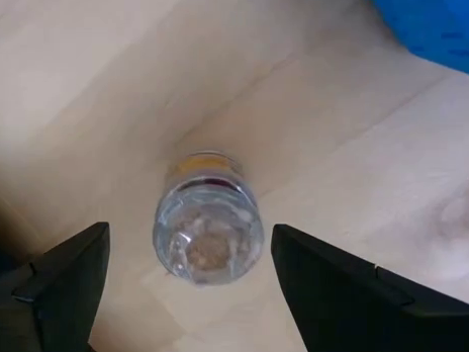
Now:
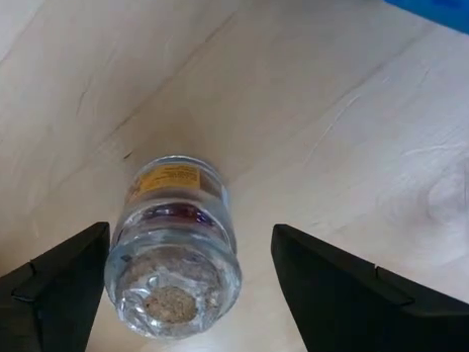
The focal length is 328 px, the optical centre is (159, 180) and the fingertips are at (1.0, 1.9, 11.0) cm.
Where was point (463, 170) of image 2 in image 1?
out of view
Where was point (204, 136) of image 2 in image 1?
[252, 150]
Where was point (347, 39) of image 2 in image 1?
[378, 80]
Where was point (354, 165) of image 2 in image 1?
[376, 184]
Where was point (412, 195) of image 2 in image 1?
[427, 213]
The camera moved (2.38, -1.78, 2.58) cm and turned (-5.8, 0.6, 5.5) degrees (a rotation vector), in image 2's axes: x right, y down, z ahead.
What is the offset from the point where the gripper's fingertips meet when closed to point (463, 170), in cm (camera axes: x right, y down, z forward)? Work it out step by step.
Same point in image 1: out of view, so can't triangulate
Estimated depth ≈ 12.2 cm
Right of the camera = (x - centre x) · depth / focal length = (463 - 159) · 12.2 / 328 = 11.3 cm
Down from the camera = (y - centre y) · depth / focal length = (170 - 180) · 12.2 / 328 = -0.4 cm
Offset = (right, down, depth) - fingertips = (11.3, -0.4, 12.2) - (1.0, 1.9, 11.0) = (10.3, -2.3, 1.2) cm
Would the fingertips close on that exact spot? no
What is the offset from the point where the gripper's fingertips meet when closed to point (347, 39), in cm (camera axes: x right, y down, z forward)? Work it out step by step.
Same point in image 1: (378, 80)
Lens distortion: small, but the point shifts too little to triangulate reliably
Estimated depth ≈ 10.6 cm
Right of the camera = (x - centre x) · depth / focal length = (347 - 159) · 10.6 / 328 = 6.1 cm
Down from the camera = (y - centre y) · depth / focal length = (39 - 180) · 10.6 / 328 = -4.6 cm
Offset = (right, down, depth) - fingertips = (6.1, -4.6, 10.6) - (1.0, 1.9, 11.0) = (5.1, -6.5, -0.4) cm
Would the fingertips close on that exact spot? no
